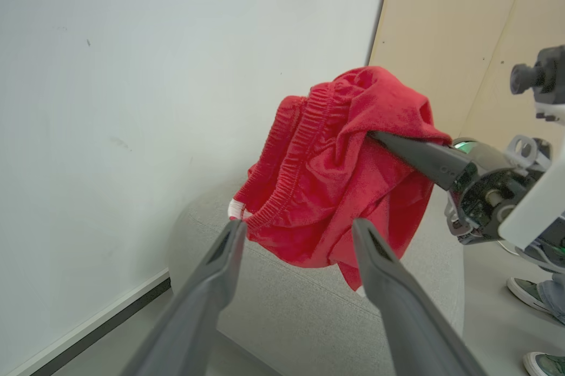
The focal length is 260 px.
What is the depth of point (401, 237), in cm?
20.4
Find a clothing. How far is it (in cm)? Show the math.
Location: (327, 180)
Opposite edges: (298, 266), (393, 76)
Apparent span = sqrt((393 - 298)**2 + (266 - 76)**2) = 212 px
Actual span ~ 15.8 cm
Depth = focal length * actual span / apparent span = 260 * 15.8 / 212 = 19.4 cm
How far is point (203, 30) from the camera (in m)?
0.557
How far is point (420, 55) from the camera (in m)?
1.385
